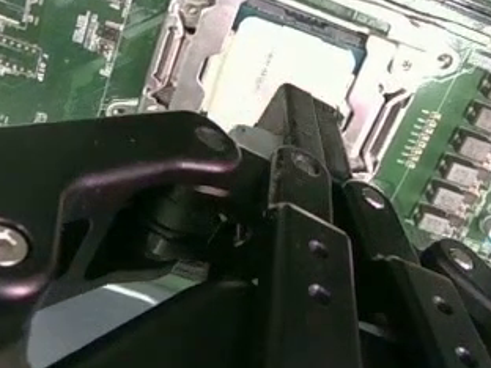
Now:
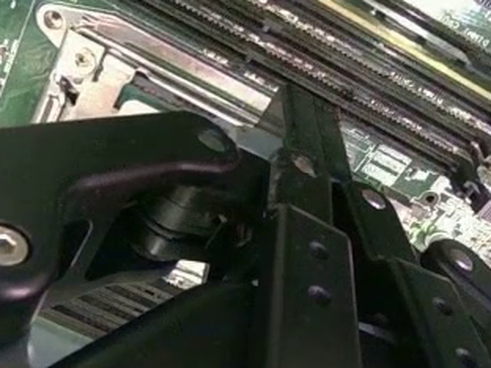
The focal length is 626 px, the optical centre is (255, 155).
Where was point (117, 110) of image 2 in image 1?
[234, 33]
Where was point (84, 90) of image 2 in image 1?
[201, 18]
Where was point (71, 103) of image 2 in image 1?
[190, 32]
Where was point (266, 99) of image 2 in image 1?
[372, 1]
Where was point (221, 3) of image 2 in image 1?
out of view
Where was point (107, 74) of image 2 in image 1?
out of view
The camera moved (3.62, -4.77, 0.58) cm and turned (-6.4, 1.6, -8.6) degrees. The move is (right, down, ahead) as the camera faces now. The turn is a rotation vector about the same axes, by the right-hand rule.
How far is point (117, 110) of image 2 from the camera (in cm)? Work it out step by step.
Match in image 1: (234, 33)
Lens distortion: small
Corrected for the turn = (234, 33) rotated by (6.4, -1.6, 8.6) degrees = (240, -45)
Shift in y = -45 - 110 = -155 px
Pixels from centre = -45 - 155 = -200 px
Depth = (focal length * move down - pixels from centre * move ahead) / shift = (626 * (-4.77) - (-200) * 0.58) / (-155) = (-2986.02 - (-116)) / (-155) = -2870.02 / (-155) = 18.5 cm
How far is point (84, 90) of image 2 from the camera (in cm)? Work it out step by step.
Match in image 1: (201, 18)
Lens distortion: small
Corrected for the turn = (201, 18) rotated by (6.4, -1.6, 8.6) degrees = (209, -66)
Shift in y = -66 - 90 = -156 px
Pixels from centre = -66 - 155 = -221 px
Depth = (focal length * move down - pixels from centre * move ahead) / shift = (626 * (-4.77) - (-221) * 0.58) / (-156) = (-2986.02 - (-128.18)) / (-156) = -2857.84 / (-156) = 18.3 cm
